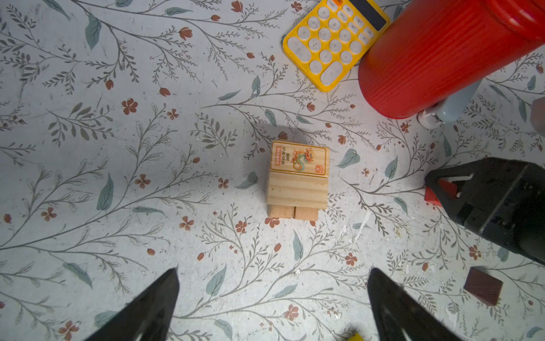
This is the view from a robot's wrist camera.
Q1. In the displayed image, does the yellow calculator lie down or up relative to the pale wood block at (305, 213)?
A1. up

Q2. Would you say the wood block tower is wider than 30 mm?
A2. yes

Q3. Judging by the image, which way, down or up, should the yellow calculator go to reach the wood block tower?
A3. down

